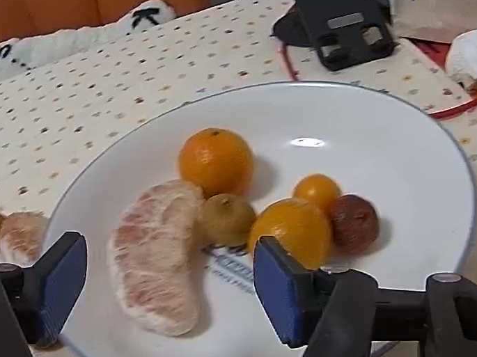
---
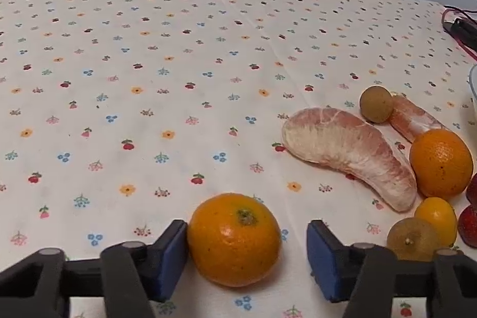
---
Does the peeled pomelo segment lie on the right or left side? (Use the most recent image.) right
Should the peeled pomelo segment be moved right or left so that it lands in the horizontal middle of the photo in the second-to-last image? right
